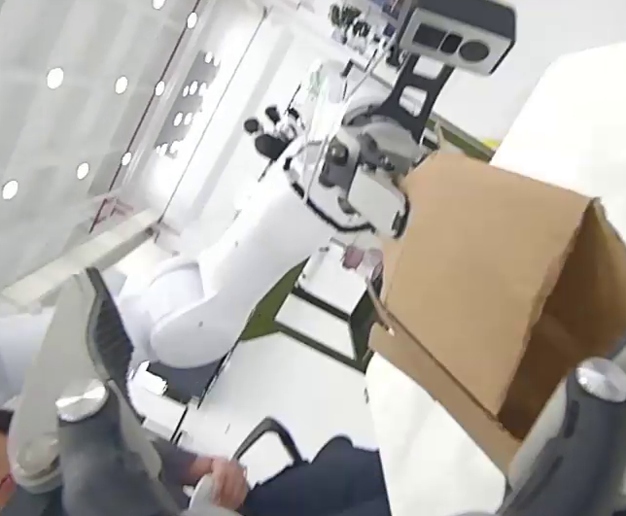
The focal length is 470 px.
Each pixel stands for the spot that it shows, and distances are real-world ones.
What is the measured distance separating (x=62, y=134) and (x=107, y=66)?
3.466 ft

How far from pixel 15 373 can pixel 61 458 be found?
594mm

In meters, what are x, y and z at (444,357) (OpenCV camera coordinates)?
(0.048, 0.038, 0.173)

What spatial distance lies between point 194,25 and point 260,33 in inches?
45.26

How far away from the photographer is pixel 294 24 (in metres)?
6.29

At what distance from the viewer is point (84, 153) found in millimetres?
6589

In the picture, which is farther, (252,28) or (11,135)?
(252,28)

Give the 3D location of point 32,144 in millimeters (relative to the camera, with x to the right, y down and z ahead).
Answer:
(-3367, -1357, 5699)

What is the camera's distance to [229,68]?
21.830 feet

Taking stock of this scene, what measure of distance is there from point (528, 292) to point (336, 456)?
921mm

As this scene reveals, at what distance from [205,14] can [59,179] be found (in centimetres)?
312.2

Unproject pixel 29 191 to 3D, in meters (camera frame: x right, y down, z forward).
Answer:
(-3.605, -0.837, 6.080)

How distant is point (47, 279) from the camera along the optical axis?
20.245 ft

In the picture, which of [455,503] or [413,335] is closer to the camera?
[413,335]

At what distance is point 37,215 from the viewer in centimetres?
638.1

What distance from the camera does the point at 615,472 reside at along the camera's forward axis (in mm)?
64

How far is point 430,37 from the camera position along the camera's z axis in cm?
26.6

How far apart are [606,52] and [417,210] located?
49.4 centimetres

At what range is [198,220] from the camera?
672.9cm

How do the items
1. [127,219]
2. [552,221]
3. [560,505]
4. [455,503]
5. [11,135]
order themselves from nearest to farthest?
[560,505] → [552,221] → [455,503] → [11,135] → [127,219]

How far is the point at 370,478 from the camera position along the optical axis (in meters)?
0.89

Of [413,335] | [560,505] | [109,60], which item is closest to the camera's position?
[560,505]

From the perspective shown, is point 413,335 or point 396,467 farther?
point 396,467
